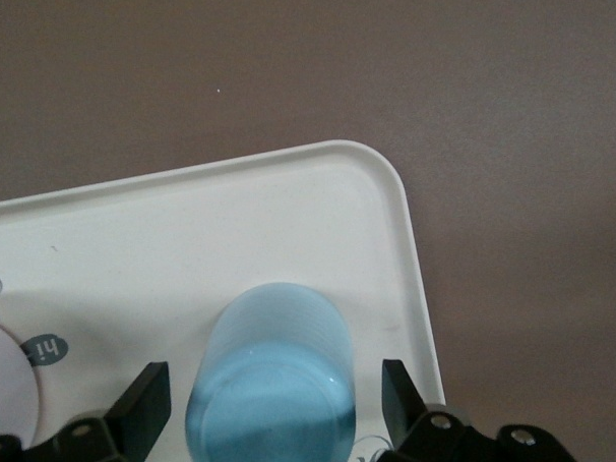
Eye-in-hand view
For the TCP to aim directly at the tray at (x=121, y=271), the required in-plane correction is 85 millimetres left and 33 millimetres up.
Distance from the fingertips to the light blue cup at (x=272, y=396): 44 millimetres.
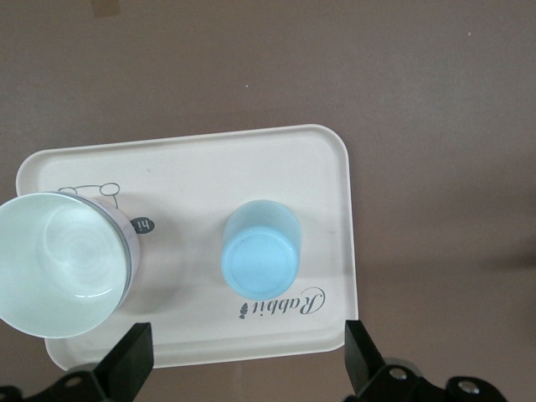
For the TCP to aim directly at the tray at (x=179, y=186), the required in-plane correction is 76 millimetres left and 67 millimetres up.
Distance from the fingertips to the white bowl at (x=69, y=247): 220 millimetres.
